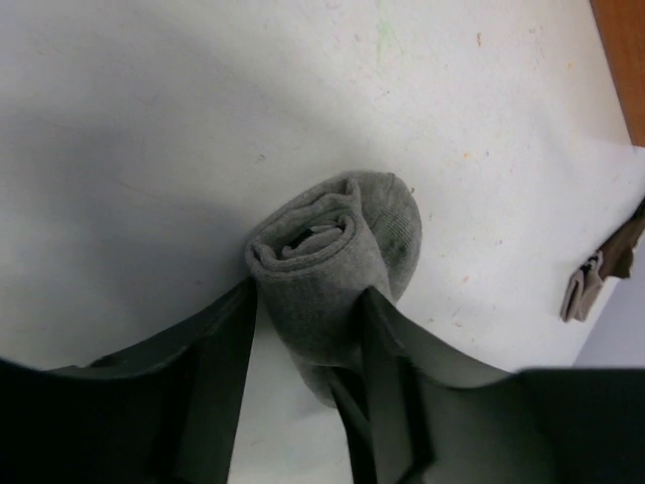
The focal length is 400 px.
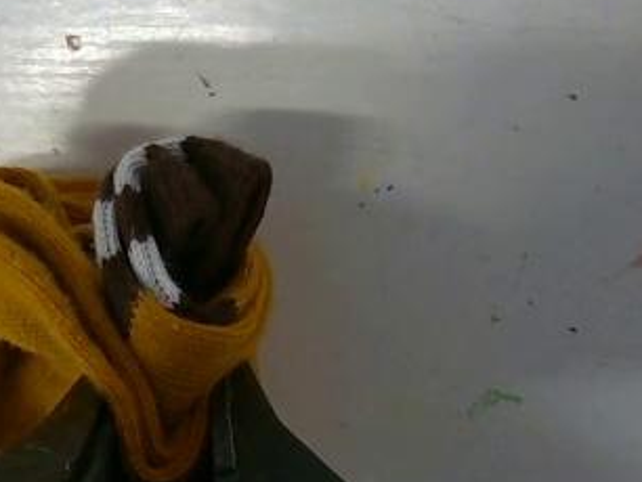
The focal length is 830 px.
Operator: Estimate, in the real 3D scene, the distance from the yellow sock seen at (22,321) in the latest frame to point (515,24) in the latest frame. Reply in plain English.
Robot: The direct distance between the yellow sock seen at (22,321) in the latest frame and point (515,24) in the latest frame works out to 90 millimetres.
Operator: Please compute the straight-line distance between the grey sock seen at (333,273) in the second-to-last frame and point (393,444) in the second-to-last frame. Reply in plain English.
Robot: Measured in 3D, the distance from the grey sock seen at (333,273) in the second-to-last frame to point (393,444) in the second-to-last frame is 67 millimetres.
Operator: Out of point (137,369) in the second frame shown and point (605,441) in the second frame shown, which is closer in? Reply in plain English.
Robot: Of point (137,369) in the second frame shown and point (605,441) in the second frame shown, the lower depth value goes to point (137,369) in the second frame shown.
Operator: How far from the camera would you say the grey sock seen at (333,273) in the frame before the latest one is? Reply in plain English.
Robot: The depth of the grey sock seen at (333,273) in the frame before the latest one is 130 millimetres.
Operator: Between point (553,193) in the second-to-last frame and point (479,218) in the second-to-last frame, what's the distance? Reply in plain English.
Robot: The distance separating point (553,193) in the second-to-last frame and point (479,218) in the second-to-last frame is roughly 107 millimetres.
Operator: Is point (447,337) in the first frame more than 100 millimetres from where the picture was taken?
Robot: Yes
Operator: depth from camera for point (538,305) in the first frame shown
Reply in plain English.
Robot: The depth of point (538,305) in the first frame shown is 392 millimetres.
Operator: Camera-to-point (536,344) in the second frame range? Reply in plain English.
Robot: Relative to the camera, point (536,344) in the second frame sits at a depth of 154 millimetres.
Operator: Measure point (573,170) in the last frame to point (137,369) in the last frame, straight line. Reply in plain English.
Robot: The segment joining point (573,170) in the last frame and point (137,369) in the last frame has a length of 75 millimetres.
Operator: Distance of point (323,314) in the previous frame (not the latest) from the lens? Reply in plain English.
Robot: The distance between the lens and point (323,314) in the previous frame (not the latest) is 136 millimetres.
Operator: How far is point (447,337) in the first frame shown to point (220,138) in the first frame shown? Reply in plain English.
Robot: A straight line from point (447,337) in the first frame shown to point (220,138) in the first frame shown would be 226 millimetres long.
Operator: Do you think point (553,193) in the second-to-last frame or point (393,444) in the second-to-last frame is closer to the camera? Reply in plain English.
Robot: Comparing how far point (553,193) in the second-to-last frame and point (393,444) in the second-to-last frame are from the camera, the nearer is point (393,444) in the second-to-last frame.
